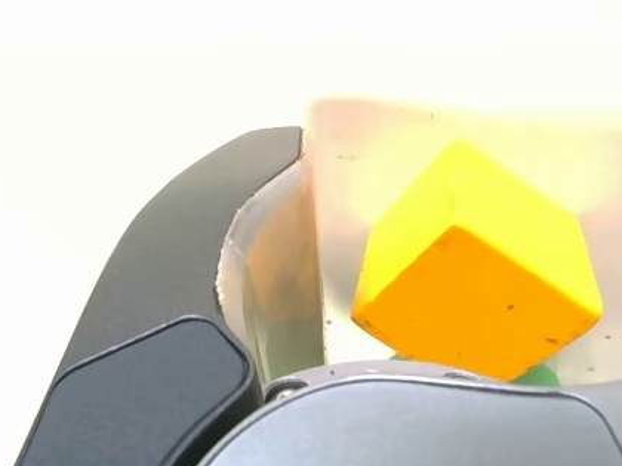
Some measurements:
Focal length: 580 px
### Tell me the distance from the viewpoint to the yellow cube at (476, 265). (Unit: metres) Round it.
The depth is 0.12 m.

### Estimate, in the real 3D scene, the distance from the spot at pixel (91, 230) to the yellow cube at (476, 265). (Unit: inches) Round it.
Roughly 5 in in a straight line.

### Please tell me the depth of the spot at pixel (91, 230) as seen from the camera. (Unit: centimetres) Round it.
Close to 20 cm.

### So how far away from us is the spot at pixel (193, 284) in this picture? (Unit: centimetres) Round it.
The depth is 8 cm.

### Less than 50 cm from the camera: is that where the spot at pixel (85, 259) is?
yes

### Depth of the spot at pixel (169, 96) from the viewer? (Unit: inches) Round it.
The depth is 6 in.

